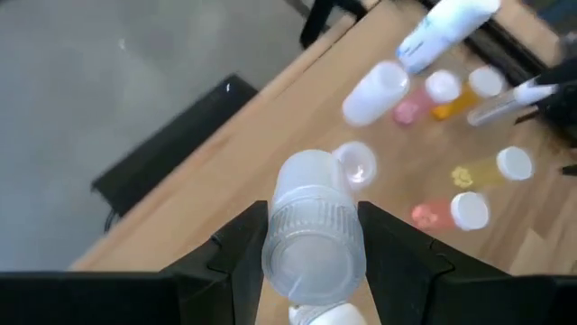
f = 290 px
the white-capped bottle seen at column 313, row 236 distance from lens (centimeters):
9
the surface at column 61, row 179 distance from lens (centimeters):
108
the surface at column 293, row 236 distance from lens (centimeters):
9
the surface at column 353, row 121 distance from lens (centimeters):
27
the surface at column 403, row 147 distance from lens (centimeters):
28
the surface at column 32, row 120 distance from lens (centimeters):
112
